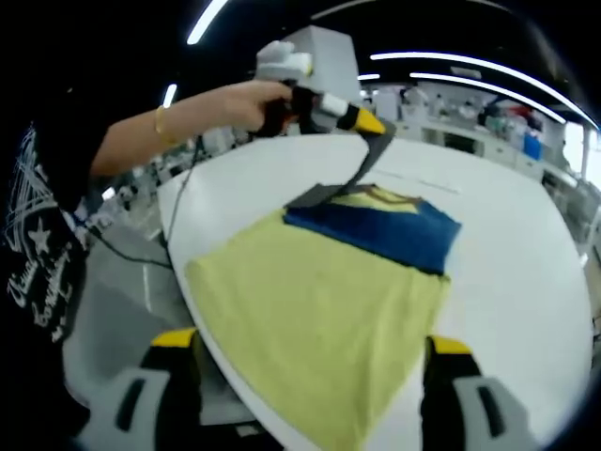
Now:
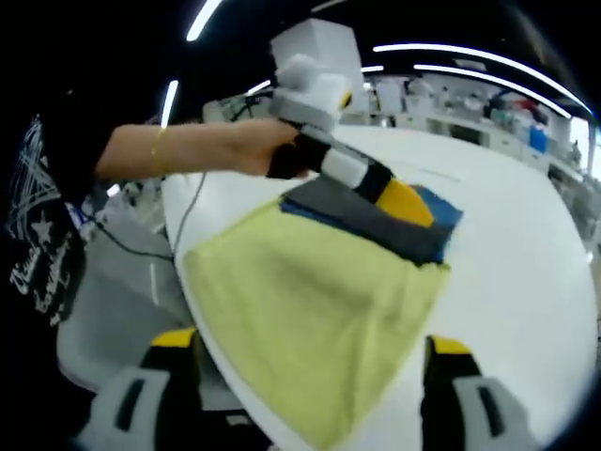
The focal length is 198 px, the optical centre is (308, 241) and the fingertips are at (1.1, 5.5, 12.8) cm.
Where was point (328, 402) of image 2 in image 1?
[338, 408]
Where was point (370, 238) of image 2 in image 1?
[373, 251]
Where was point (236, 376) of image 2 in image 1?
[243, 383]
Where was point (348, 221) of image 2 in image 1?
[351, 234]
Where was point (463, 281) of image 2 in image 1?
[464, 291]
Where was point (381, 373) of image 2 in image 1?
[391, 381]
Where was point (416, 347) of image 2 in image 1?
[421, 354]
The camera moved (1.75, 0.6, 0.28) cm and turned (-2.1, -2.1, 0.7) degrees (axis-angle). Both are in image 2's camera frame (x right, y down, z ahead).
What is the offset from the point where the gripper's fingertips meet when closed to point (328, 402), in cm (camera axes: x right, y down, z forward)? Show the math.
In image 1: (338, 408)
Lens distortion: too large to triangulate
Depth by eye ≈ 12.6 cm
Right of the camera ≈ 1.7 cm
Down from the camera ≈ 13.5 cm
Offset = (right, down, depth) - fingertips = (1.7, 13.5, 12.6) - (1.1, 5.5, 12.8) = (0.6, 8.0, -0.2) cm
Between the fingers? no
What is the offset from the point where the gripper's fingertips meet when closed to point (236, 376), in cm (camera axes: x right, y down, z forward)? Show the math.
In image 1: (243, 383)
Lens distortion: too large to triangulate
Depth by eye ≈ 15.5 cm
Right of the camera ≈ -7.2 cm
Down from the camera ≈ 13.4 cm
Offset = (right, down, depth) - fingertips = (-7.2, 13.4, 15.5) - (1.1, 5.5, 12.8) = (-8.3, 7.9, 2.7) cm
Between the fingers? no
